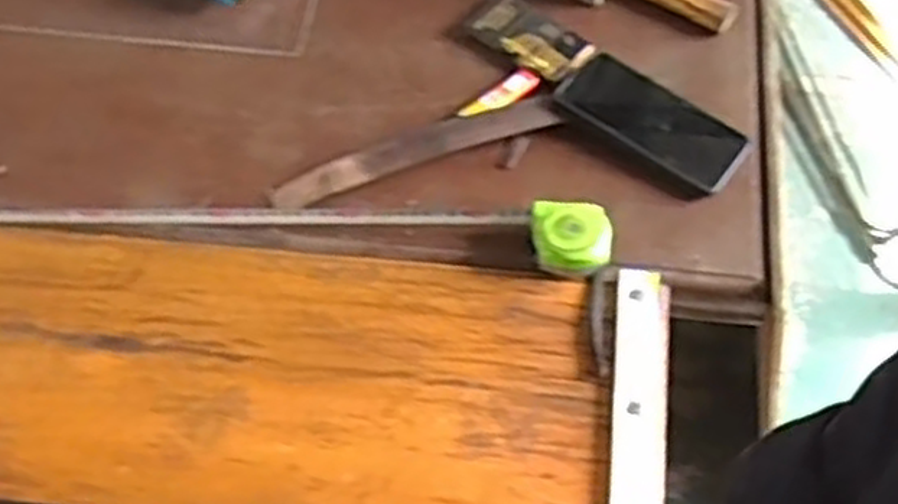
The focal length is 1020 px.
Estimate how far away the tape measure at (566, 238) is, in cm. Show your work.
Endpoints: (529, 238), (613, 238)
Physical size ≈ 6.4 cm
Size in pixels = 613 - 529 = 84 px
Depth = focal length * physical size / size in pixels = 1020 * 6.4 / 84 = 77.7 cm
